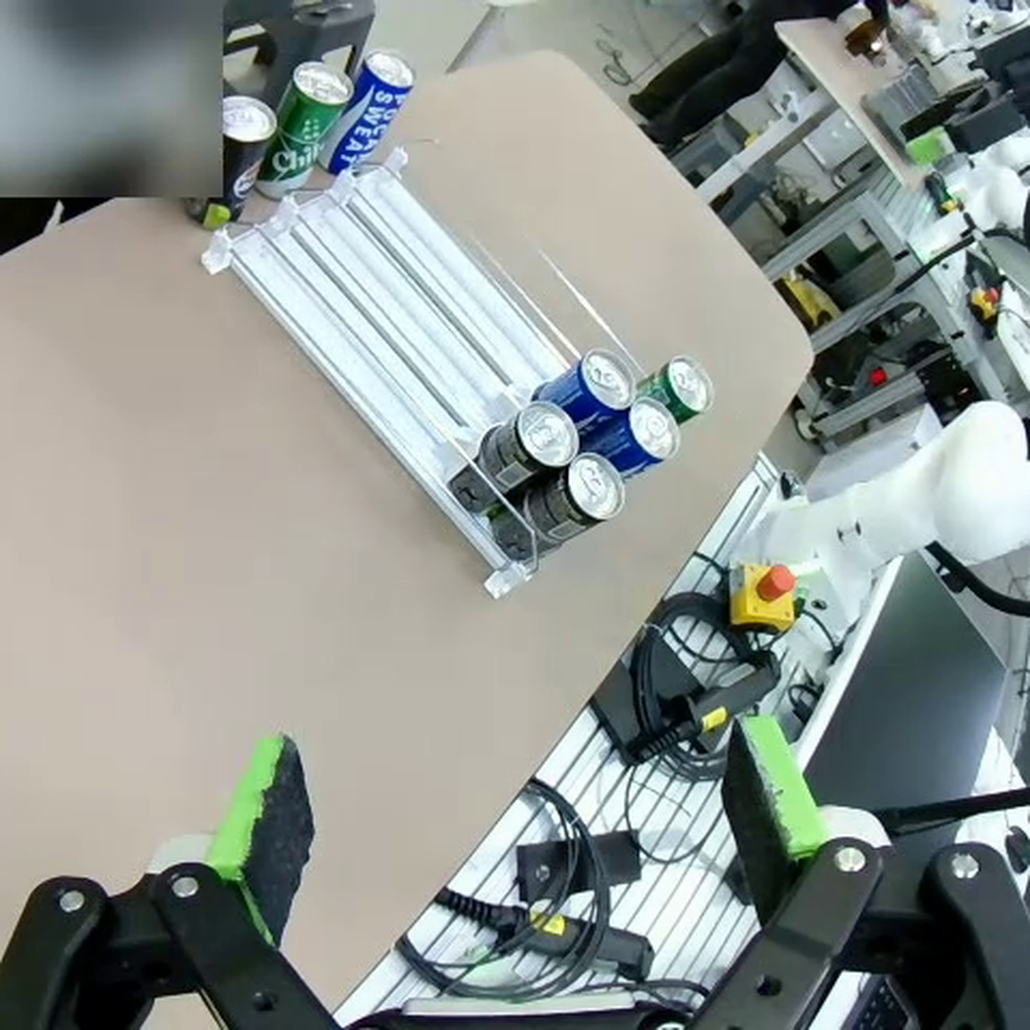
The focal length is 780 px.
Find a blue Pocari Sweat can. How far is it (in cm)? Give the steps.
Location: (595, 387)
Endpoints: (571, 369), (607, 417)
Span in the image = sqrt((607 - 571)**2 + (417 - 369)**2) = 60 px
Real span ~ 4.6 cm
Distance = focal length * real span / span in the image = 780 * 4.6 / 60 = 59.8 cm
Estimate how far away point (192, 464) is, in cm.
55.1
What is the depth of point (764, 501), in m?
1.089
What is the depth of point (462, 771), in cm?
58.1
